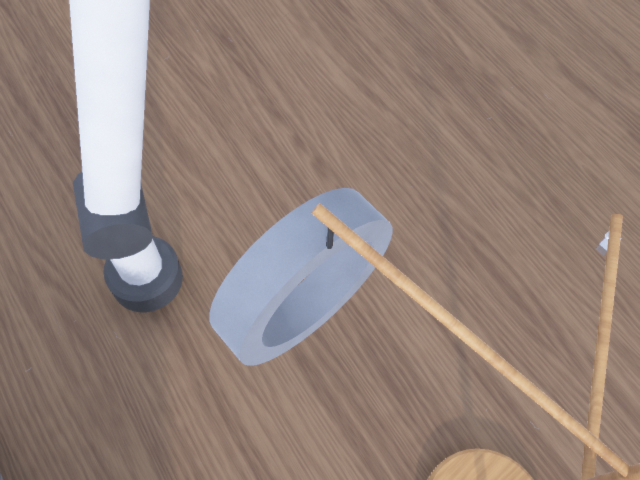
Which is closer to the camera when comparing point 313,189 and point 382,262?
point 382,262

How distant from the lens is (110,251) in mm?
480

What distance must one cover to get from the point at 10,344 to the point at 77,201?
186 mm

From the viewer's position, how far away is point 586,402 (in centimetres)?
56.0

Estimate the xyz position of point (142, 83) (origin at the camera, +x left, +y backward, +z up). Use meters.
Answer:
(0.105, -0.364, 0.093)

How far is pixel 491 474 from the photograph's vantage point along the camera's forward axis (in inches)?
20.27

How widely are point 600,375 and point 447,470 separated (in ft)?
0.703

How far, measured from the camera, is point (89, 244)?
0.462 m

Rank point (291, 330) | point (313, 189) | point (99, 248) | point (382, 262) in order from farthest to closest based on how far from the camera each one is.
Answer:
point (313, 189), point (99, 248), point (291, 330), point (382, 262)

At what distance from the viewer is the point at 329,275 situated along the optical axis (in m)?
0.356

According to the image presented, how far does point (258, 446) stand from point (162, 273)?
0.583 feet

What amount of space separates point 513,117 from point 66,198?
19.85 inches

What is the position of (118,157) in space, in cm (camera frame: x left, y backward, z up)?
(13.1, -40.1, 5.4)

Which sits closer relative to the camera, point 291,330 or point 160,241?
point 291,330

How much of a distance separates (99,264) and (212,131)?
0.193m

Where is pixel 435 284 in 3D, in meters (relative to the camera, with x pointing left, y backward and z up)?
(-0.115, -0.611, -0.044)

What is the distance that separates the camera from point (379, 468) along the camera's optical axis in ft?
1.730

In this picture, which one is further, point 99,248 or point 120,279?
point 120,279

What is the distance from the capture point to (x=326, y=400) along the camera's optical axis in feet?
1.814

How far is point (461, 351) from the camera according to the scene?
0.579 meters

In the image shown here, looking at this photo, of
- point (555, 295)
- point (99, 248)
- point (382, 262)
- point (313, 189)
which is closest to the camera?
point (382, 262)

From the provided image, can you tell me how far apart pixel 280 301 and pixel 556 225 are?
1.497ft

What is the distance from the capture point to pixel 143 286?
56.1cm
